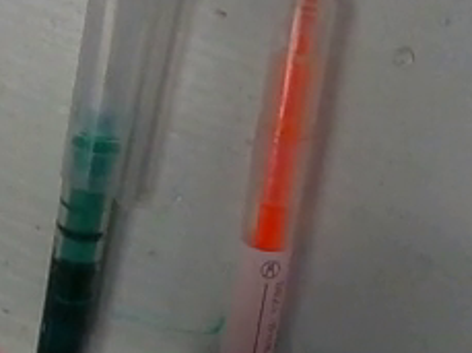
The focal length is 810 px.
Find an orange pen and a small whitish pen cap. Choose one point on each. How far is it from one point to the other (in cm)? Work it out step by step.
Orange pen: pixel (289, 102), depth ≈ 14.2 cm
Small whitish pen cap: pixel (139, 3), depth ≈ 14.2 cm
Gap in the image plane ≈ 3.2 cm
Depth gap = 14.2 − 14.2 = 0.0 cm
Straight-line distance = √(gap in the image plane² + depth gap²) = √(3.2² + 0.0²) = 3.2 cm
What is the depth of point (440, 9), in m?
0.130
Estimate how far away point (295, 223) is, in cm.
15.1
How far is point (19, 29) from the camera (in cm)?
15.0
